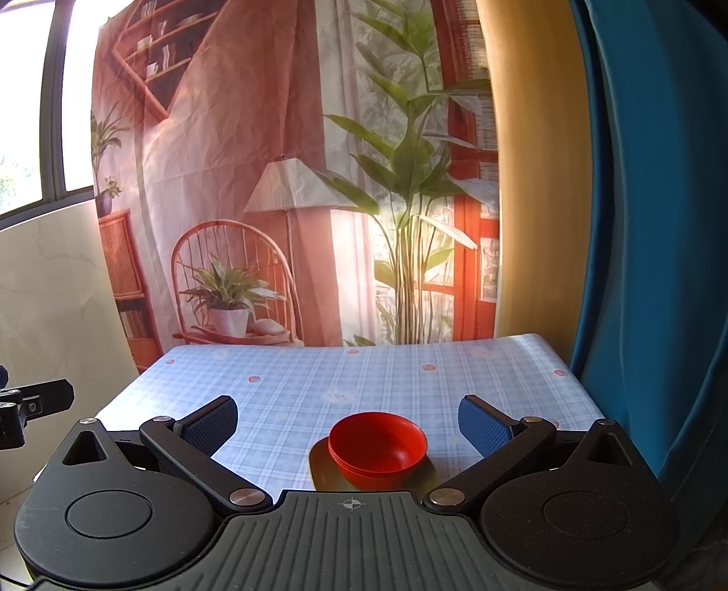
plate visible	Yes.
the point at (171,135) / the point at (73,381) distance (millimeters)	1054
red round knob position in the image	No red round knob in this image.
